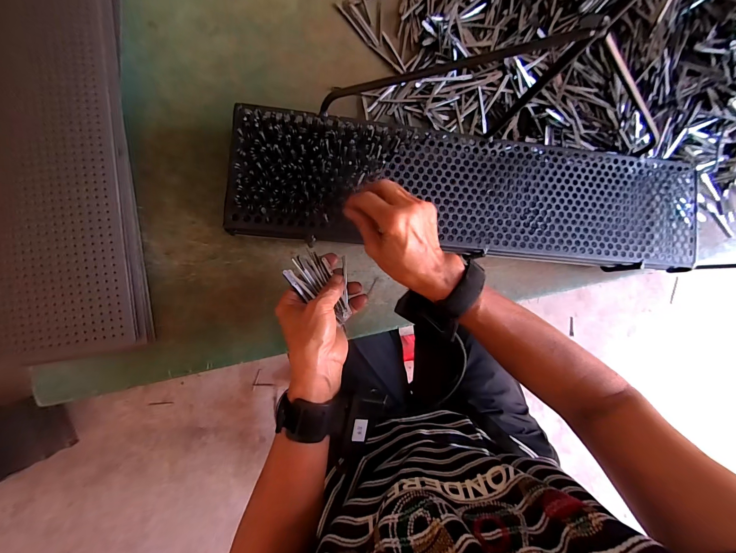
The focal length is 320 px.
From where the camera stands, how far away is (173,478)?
0.882 m

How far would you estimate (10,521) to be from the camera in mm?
808

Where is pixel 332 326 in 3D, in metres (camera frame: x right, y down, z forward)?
(-0.034, 0.048, 0.303)

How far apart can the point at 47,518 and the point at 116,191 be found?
3.358 ft

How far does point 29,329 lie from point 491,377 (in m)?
0.565

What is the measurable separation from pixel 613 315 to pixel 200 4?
4.372ft

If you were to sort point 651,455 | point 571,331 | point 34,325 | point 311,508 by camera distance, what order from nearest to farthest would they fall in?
point 651,455 → point 311,508 → point 34,325 → point 571,331

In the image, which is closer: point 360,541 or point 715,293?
point 360,541

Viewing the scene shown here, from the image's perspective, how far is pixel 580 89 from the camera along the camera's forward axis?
0.439 meters

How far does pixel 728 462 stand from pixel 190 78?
2.881 m

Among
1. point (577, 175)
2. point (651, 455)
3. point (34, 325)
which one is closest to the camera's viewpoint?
point (651, 455)

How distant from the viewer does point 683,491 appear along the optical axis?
20.9cm

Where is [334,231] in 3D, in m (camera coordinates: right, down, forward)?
(-0.039, -0.052, 0.372)

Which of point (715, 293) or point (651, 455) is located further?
point (715, 293)

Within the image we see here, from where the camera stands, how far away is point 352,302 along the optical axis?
0.356 m

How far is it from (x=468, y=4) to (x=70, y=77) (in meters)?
0.514

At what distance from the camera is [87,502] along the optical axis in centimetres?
85.8

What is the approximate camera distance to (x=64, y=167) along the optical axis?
358 millimetres

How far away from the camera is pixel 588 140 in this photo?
461 millimetres

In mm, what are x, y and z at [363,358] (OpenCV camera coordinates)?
(-7, 120, 473)

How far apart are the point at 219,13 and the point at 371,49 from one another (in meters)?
0.211

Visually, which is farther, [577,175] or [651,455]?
[577,175]

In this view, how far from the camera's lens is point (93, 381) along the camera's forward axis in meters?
0.377
